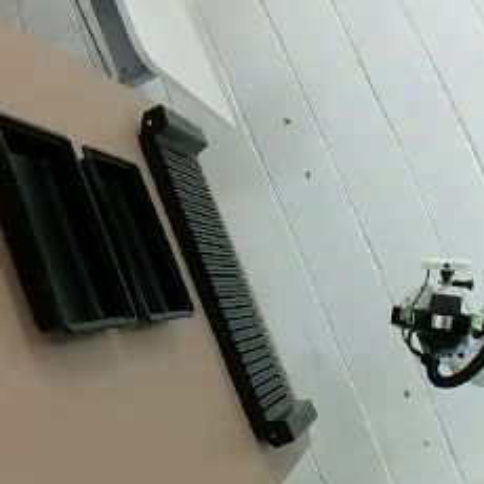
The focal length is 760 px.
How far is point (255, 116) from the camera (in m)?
2.20
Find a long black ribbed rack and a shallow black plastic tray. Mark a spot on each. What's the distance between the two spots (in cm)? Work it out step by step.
Long black ribbed rack: at (173, 142), depth ≈ 103.5 cm
Shallow black plastic tray: at (112, 171), depth ≈ 78.5 cm
Difference in the image plane ≈ 10.0 cm
Depth difference = 103.5 - 78.5 = 25.0 cm
Straight-line distance = √(difference in the image plane² + depth difference²) = √(10.0² + 25.0²) = 26.9 cm
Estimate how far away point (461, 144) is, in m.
2.07
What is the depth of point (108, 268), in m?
0.69
